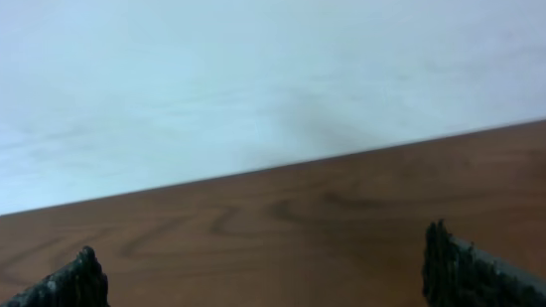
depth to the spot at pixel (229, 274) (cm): 40.8
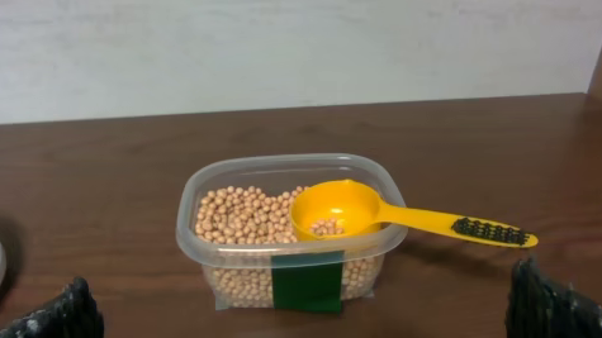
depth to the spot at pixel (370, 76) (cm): 60.9
